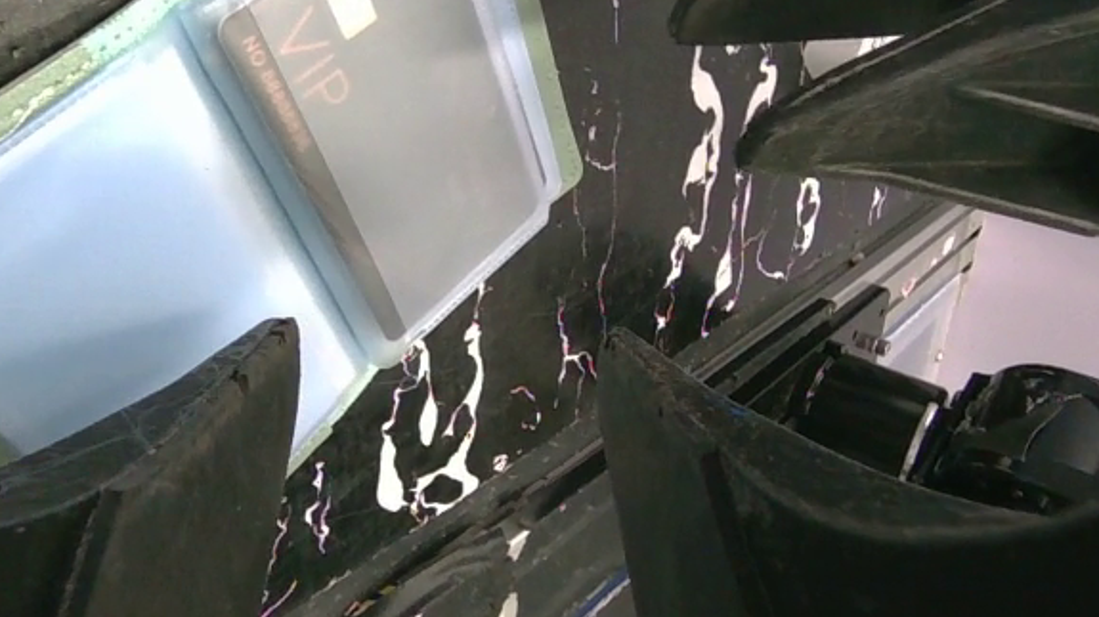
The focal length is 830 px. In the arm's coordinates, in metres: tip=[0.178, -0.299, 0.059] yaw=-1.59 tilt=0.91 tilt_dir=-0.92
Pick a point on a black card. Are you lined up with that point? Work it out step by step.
Black card: pixel (356, 46)
Going straight down, the gripper lands at: (321, 286)
Error right in the image ~ 0.011 m
Error up in the image ~ 0.049 m
Image right, in the arm's axes = (cos(yaw), sin(yaw)) = (cos(-1.59), sin(-1.59)) = (-0.019, -1.000)
Image up, in the arm's axes = (-sin(yaw), cos(yaw)) = (1.000, -0.019)
Move = error right * image right + error up * image up = 0.011 * (-0.019, -1.000) + 0.049 * (1.000, -0.019) = (0.049, -0.012) m
New position = tip + move = (0.178, -0.299) + (0.049, -0.012) = (0.227, -0.311) m
Distance to move = sqrt(0.049**2 + (-0.012)**2) = 0.050 m
Lined up (within 0.02 m)? 0.050 >= 0.02, so no
